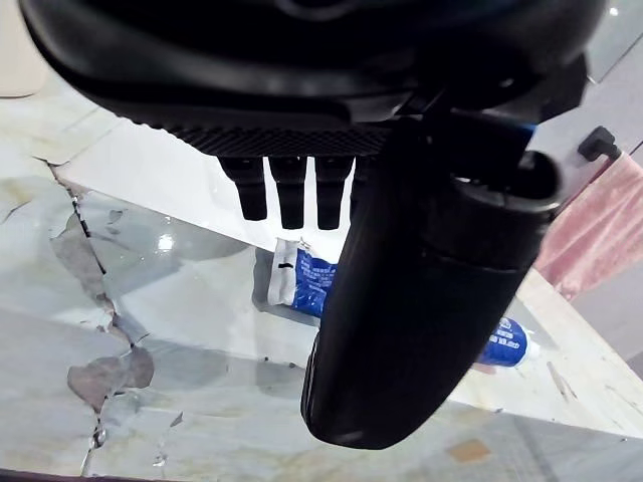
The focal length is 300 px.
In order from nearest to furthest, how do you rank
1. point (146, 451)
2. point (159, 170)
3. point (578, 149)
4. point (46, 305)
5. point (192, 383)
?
point (46, 305) → point (192, 383) → point (146, 451) → point (159, 170) → point (578, 149)

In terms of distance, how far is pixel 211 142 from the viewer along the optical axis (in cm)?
7.2

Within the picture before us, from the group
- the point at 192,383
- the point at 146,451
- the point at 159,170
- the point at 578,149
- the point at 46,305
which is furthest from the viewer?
the point at 578,149

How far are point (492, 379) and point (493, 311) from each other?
0.646 ft

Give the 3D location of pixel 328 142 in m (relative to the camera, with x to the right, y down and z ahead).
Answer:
(-0.002, -0.026, 0.069)

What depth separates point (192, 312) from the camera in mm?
134

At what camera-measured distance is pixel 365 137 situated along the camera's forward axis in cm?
6.3

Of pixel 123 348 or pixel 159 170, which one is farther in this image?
pixel 159 170

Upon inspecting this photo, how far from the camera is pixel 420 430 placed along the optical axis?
0.633ft

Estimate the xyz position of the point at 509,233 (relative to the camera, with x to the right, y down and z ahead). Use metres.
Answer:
(0.023, -0.003, 0.040)

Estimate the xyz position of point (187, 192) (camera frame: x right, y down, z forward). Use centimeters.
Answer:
(-9.7, -4.1, 19.9)

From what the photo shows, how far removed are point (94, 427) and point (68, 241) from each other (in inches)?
3.54

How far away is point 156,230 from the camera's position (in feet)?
0.520

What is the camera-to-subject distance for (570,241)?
70.4cm

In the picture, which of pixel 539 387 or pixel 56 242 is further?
pixel 539 387

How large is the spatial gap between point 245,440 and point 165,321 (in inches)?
3.64

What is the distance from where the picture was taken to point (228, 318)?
14.1 cm

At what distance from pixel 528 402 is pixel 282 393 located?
17.4cm

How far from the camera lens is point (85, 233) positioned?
137 mm

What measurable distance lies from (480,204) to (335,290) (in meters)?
0.029

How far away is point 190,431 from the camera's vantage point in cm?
16.0

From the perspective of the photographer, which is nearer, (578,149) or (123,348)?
(123,348)

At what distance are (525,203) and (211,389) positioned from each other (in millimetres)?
147
